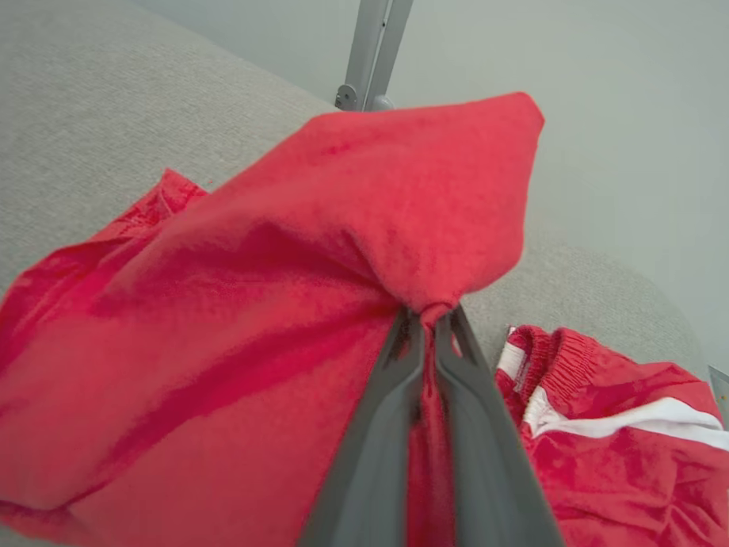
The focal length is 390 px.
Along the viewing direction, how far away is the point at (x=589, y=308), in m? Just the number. 0.31
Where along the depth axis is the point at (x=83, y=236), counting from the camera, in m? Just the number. 0.24
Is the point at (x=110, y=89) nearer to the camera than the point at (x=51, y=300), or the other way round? point at (x=51, y=300)
